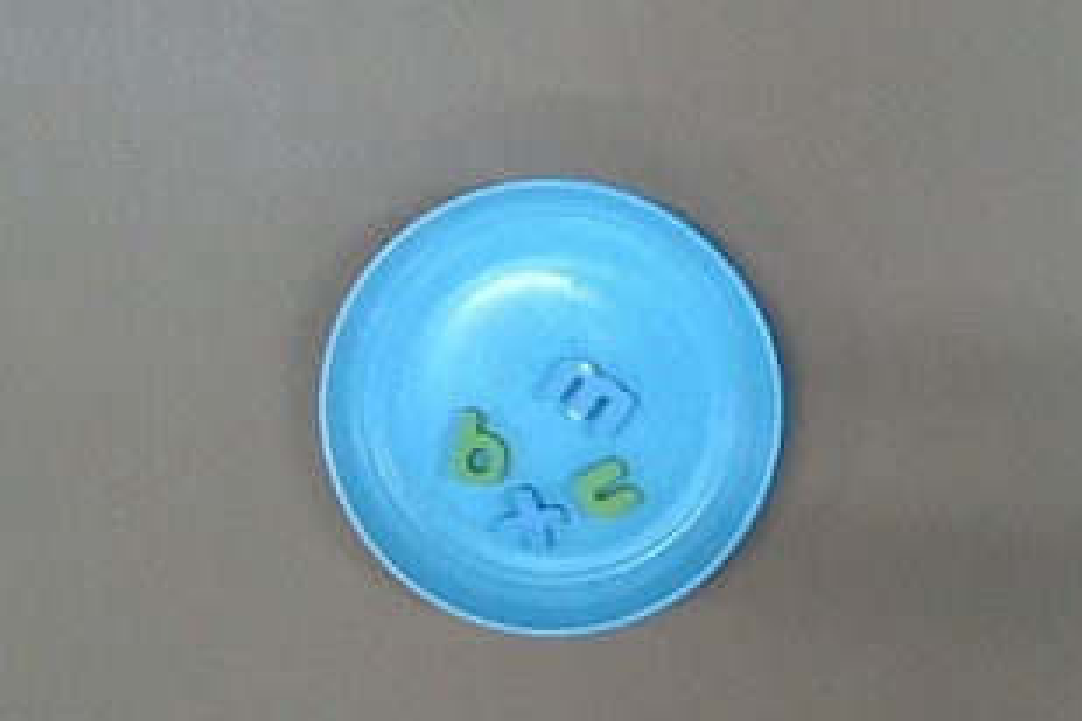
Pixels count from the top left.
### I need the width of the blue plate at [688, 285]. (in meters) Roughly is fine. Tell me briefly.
Roughly 0.20 m.

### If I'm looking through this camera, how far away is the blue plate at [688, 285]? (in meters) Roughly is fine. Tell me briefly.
Close to 0.60 m.

